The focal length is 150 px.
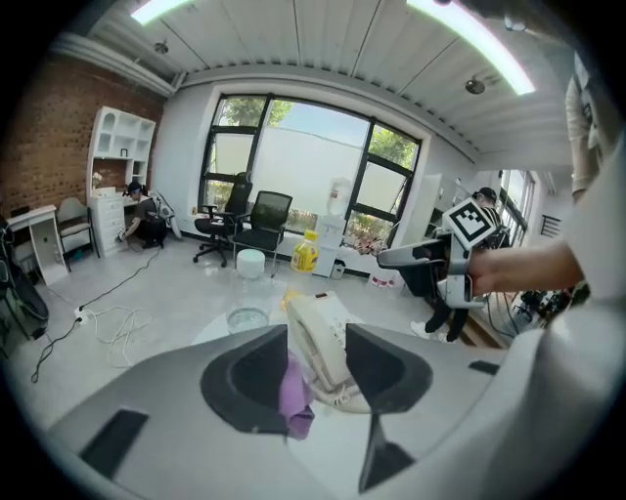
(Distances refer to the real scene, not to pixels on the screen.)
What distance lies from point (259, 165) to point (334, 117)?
4.731 feet

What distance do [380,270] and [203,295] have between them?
6.606ft

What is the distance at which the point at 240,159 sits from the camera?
2.095 metres

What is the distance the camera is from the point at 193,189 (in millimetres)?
1955

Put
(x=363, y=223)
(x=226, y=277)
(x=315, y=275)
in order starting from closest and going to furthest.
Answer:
(x=226, y=277)
(x=315, y=275)
(x=363, y=223)

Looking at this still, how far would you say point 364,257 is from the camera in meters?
2.297

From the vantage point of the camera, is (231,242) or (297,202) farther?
(297,202)

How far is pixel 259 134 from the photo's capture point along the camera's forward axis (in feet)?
6.214

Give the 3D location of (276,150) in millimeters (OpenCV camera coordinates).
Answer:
(-611, -1610, 2051)

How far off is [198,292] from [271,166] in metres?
2.053

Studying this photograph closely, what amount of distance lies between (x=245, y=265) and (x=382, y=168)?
2.731 m

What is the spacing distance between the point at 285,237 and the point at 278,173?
106.5 centimetres

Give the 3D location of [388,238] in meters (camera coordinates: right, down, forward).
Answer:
(1.325, -0.225, 2.469)

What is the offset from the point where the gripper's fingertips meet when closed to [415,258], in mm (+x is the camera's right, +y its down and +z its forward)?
(157, -42, 105)

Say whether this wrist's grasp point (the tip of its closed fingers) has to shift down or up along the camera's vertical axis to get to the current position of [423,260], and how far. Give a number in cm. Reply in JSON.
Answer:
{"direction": "up", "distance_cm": 3.9}

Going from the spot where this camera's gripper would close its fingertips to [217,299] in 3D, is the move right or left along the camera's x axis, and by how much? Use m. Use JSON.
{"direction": "left", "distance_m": 0.897}

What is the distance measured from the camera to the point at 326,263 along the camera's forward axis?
2.022 meters

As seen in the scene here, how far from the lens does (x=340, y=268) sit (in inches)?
82.46

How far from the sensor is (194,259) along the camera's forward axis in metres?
1.529

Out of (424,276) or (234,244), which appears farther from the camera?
(234,244)

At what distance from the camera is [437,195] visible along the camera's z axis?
1564 millimetres

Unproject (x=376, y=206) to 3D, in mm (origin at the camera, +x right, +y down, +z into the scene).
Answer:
(1063, -778, 2387)

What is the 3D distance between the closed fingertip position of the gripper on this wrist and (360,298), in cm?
185.7

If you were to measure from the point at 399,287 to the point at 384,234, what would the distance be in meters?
1.018

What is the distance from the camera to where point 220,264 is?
5.554 feet

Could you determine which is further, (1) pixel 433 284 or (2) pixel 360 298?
(2) pixel 360 298

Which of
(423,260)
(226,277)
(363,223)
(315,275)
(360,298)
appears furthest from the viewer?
(363,223)
